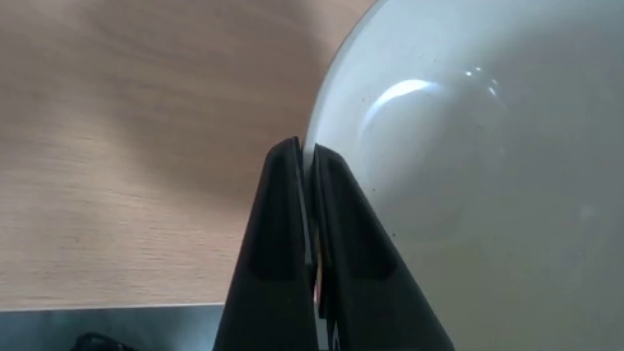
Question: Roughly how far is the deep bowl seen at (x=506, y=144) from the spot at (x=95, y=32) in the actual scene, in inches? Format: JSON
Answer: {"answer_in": 6.8}

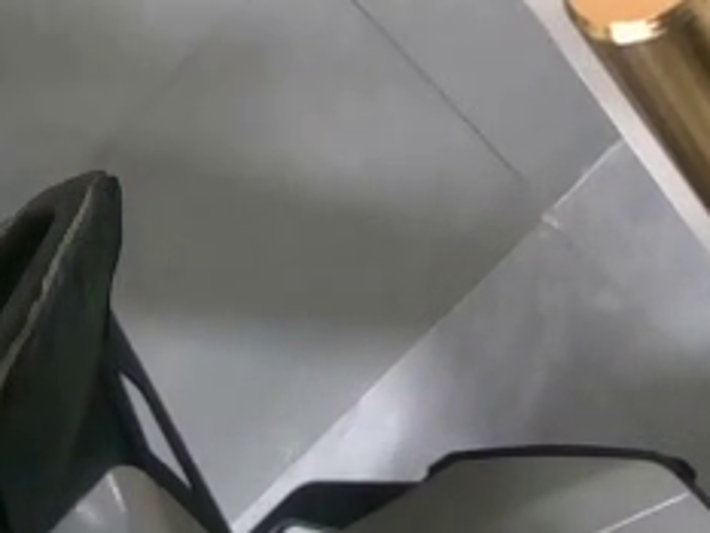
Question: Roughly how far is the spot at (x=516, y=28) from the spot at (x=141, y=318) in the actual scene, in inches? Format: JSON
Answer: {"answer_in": 15.2}

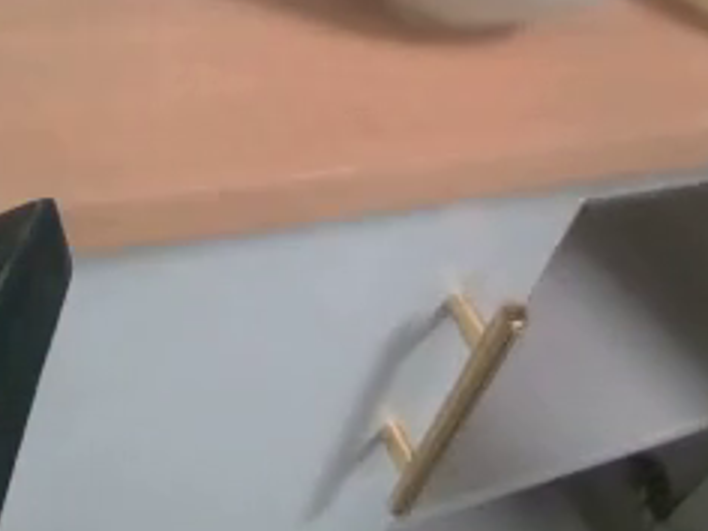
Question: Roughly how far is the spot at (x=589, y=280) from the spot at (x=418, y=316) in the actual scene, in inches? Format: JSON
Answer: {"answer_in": 19.3}

